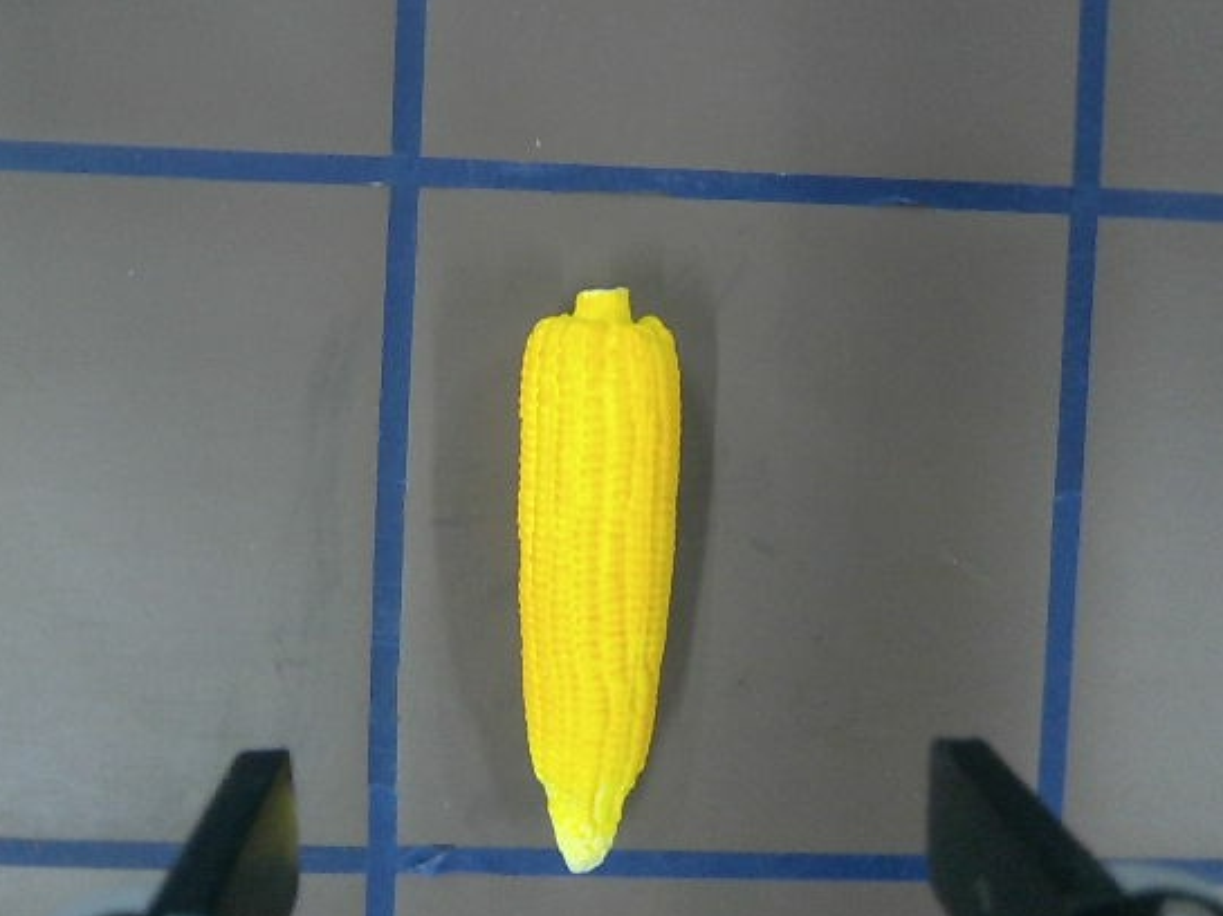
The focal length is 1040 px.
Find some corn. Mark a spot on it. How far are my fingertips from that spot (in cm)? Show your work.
Where the fingertips would meet: pixel (605, 767), depth ≈ 16.0 cm
Corn: pixel (600, 400), depth ≈ 31.5 cm
Forward = object depth - fingertip depth = 31.5 - 16.0 = 15.5 cm
Right of the fingertips ≈ 1.0 cm
Down from the fingertips ≈ -5.5 cm
Total distance = sqrt(forward^2 + right^2 + down^2) = sqrt(15.5^2 + 1.0^2 + (-5.5)^2) = 16.5 cm
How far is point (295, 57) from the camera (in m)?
0.350
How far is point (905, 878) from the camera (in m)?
0.373
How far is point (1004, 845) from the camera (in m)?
0.122
